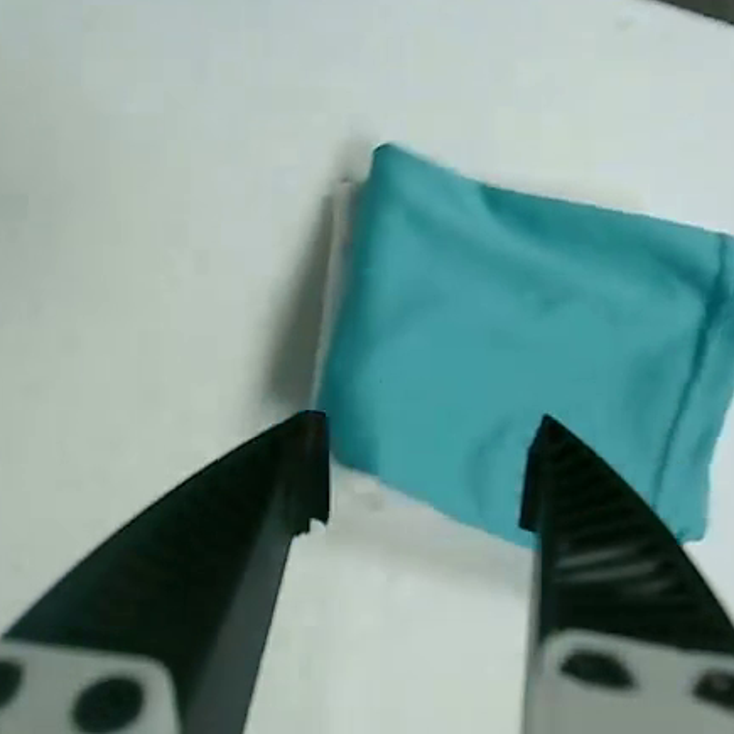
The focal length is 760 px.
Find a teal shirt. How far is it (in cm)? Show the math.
Location: (539, 363)
Opposite edges: (482, 529), (569, 201)
Span in the image = sqrt((569 - 482)**2 + (529 - 201)**2) = 339 px
Actual span ~ 14.1 cm
Distance = focal length * actual span / span in the image = 760 * 14.1 / 339 = 31.6 cm
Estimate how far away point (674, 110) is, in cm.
38.7
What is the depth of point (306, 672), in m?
0.304
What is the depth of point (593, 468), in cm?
11.9
